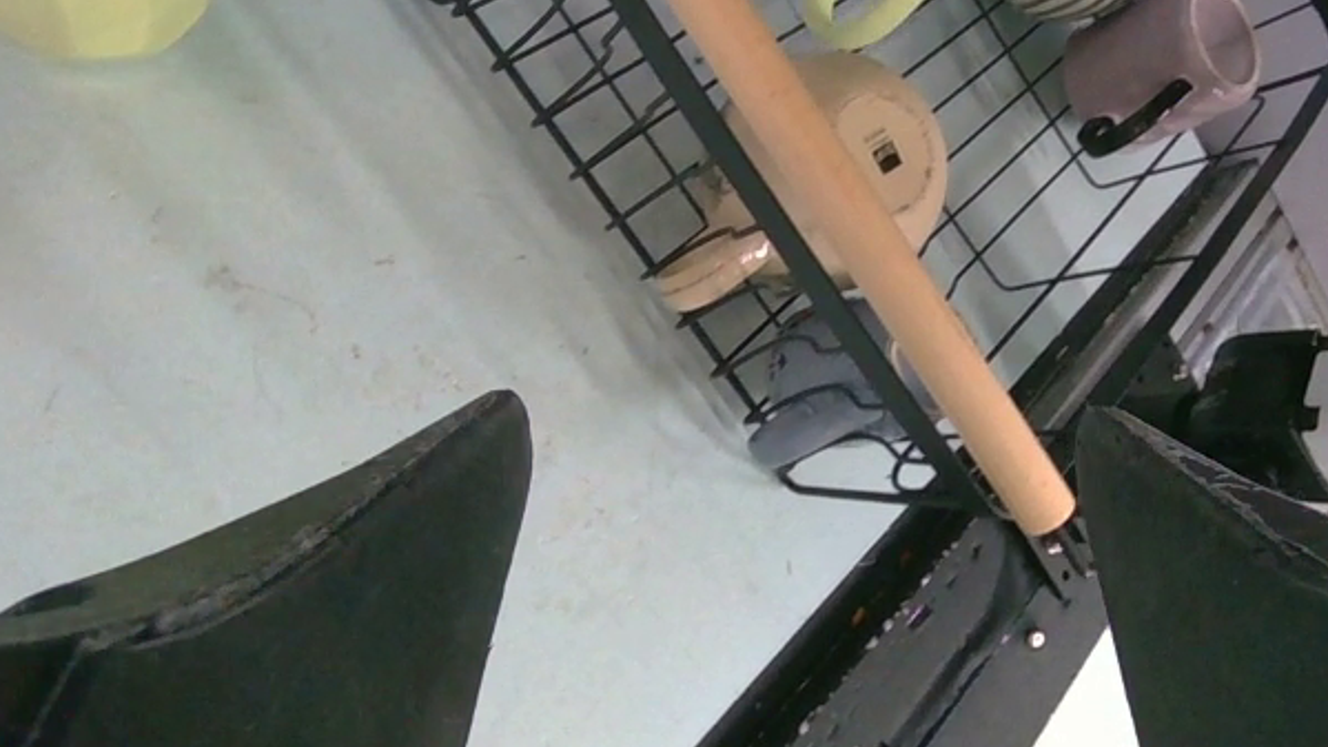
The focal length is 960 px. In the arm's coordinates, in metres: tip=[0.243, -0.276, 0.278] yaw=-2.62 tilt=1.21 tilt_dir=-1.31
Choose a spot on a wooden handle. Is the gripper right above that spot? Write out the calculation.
Wooden handle: pixel (825, 193)
Where the gripper would land: (406, 501)
Error right in the image: about 0.058 m
Error up in the image: about 0.075 m
Image right, in the arm's axes = (cos(yaw), sin(yaw)) = (cos(-2.62), sin(-2.62)) = (-0.867, -0.498)
Image up, in the arm's axes = (-sin(yaw), cos(yaw)) = (0.498, -0.867)
Move = error right * image right + error up * image up = 0.058 * (-0.867, -0.498) + 0.075 * (0.498, -0.867) = (-0.013, -0.094) m
Goal = tip + move = (0.243, -0.276) + (-0.013, -0.094) = (0.230, -0.370) m
Distance to move = sqrt((-0.013)^2 + (-0.094)^2) = 0.095 m
Lined up (within 0.02 m)? 0.095 >= 0.02, so no
